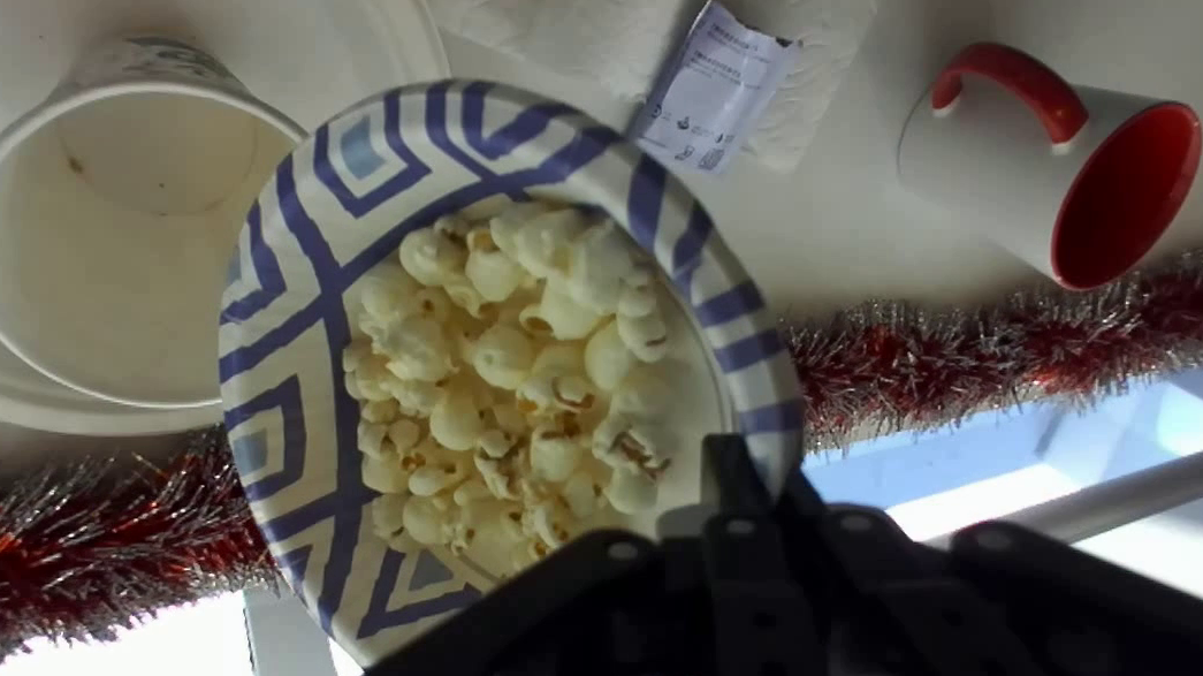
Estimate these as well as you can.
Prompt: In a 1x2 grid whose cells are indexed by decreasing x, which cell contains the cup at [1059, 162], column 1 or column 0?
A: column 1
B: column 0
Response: B: column 0

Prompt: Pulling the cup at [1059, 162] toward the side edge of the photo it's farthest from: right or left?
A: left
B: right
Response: A: left

